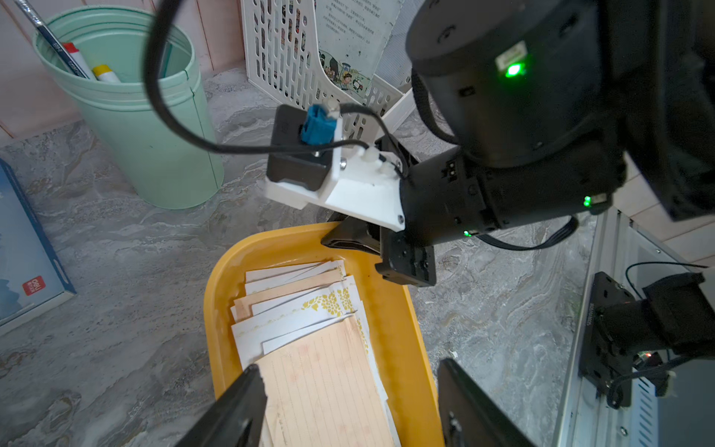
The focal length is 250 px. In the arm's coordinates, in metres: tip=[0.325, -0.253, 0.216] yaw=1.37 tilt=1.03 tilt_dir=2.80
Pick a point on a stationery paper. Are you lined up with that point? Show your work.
Stationery paper: at (324, 408)
Spot straight below the gripper: (310, 383)
Offset right in the picture ≈ 0.015 m
Offset up in the picture ≈ -0.019 m
Picture right, in the arm's axes = (cos(yaw), sin(yaw)) = (cos(1.37), sin(1.37)) = (0.199, 0.980)
Picture up, in the arm's axes = (-sin(yaw), cos(yaw)) = (-0.980, 0.199)
Move = offset right × picture right + offset up × picture up = 0.015 × (0.199, 0.980) + (-0.019) × (-0.980, 0.199) = (0.022, 0.011) m
Target = tip + move = (0.325, -0.253) + (0.022, 0.011) = (0.347, -0.242) m
Distance to move = √(0.022² + 0.011²) = 0.025 m
Lined up (within 0.02 m)? 0.025 ≥ 0.02, so no
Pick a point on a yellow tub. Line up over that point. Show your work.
Yellow tub: at (408, 402)
Spot straight below the gripper: (310, 383)
Offset right in the picture ≈ 0.096 m
Offset up in the picture ≈ -0.015 m
Picture right, in the arm's axes = (cos(yaw), sin(yaw)) = (cos(1.37), sin(1.37)) = (0.199, 0.980)
Picture up, in the arm's axes = (-sin(yaw), cos(yaw)) = (-0.980, 0.199)
Move = offset right × picture right + offset up × picture up = 0.096 × (0.199, 0.980) + (-0.015) × (-0.980, 0.199) = (0.034, 0.091) m
Target = tip + move = (0.325, -0.253) + (0.034, 0.091) = (0.359, -0.162) m
Distance to move = √(0.034² + 0.091²) = 0.097 m
Lined up before the move (within 0.02 m)? 0.097 ≥ 0.02, so no
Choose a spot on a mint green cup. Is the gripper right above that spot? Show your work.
Mint green cup: at (175, 174)
Spot straight below the gripper: (310, 383)
Offset right in the picture ≈ -0.160 m
Offset up in the picture ≈ 0.178 m
Picture right, in the arm's axes = (cos(yaw), sin(yaw)) = (cos(1.37), sin(1.37)) = (0.199, 0.980)
Picture up, in the arm's axes = (-sin(yaw), cos(yaw)) = (-0.980, 0.199)
Move = offset right × picture right + offset up × picture up = -0.160 × (0.199, 0.980) + 0.178 × (-0.980, 0.199) = (-0.206, -0.121) m
Target = tip + move = (0.325, -0.253) + (-0.206, -0.121) = (0.119, -0.374) m
Distance to move = √((-0.206)² + (-0.121)²) = 0.239 m
Lined up (within 0.02 m)? 0.239 ≥ 0.02, so no
